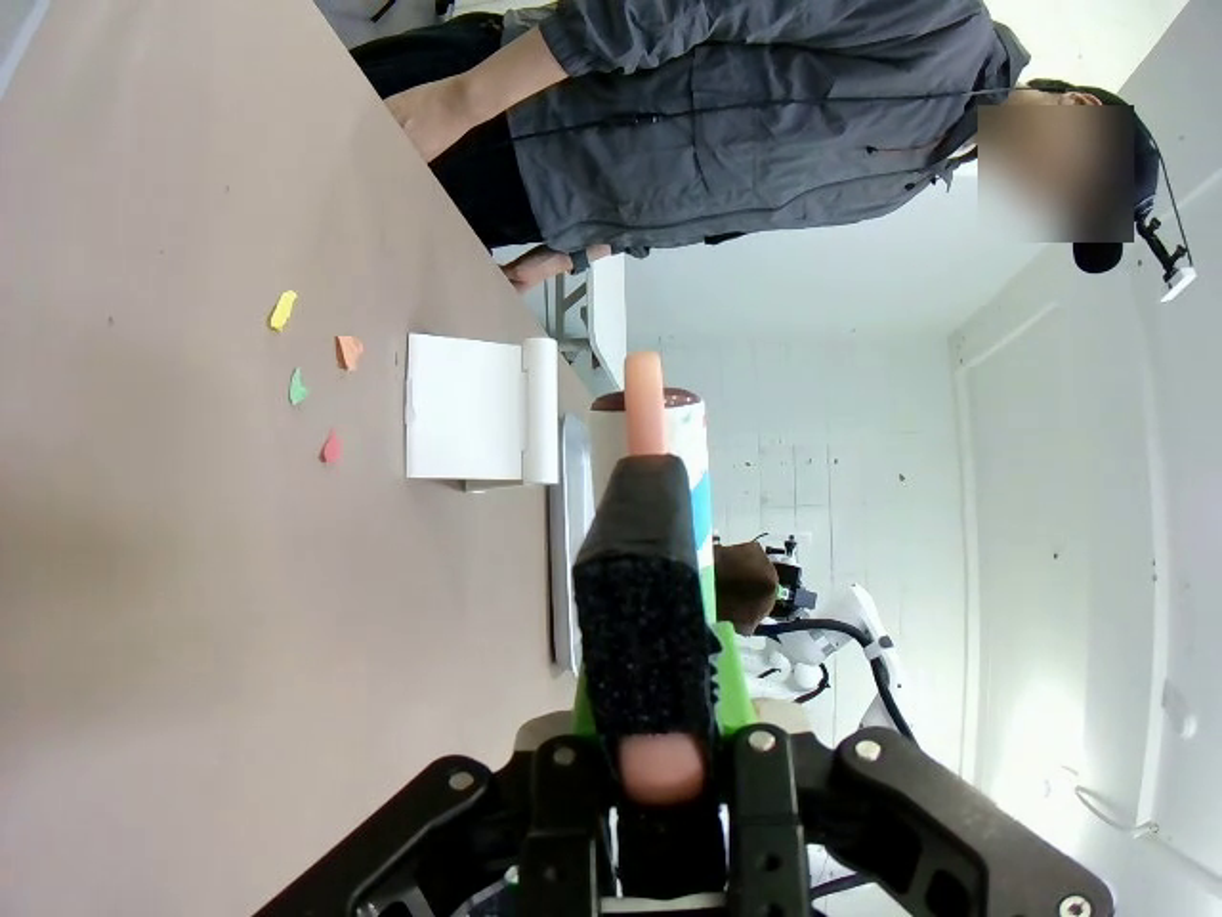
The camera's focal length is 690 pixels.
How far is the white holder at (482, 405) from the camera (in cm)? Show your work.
Actual size: about 11.1 cm
Opposite edges: (405, 412), (558, 412)
Apparent size = 558 - 405 = 153 px
Distance = focal length * actual size / apparent size = 690 * 11.1 / 153 = 50.1 cm
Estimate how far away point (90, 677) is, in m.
0.180
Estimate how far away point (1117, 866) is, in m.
1.918
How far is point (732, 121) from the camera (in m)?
0.680
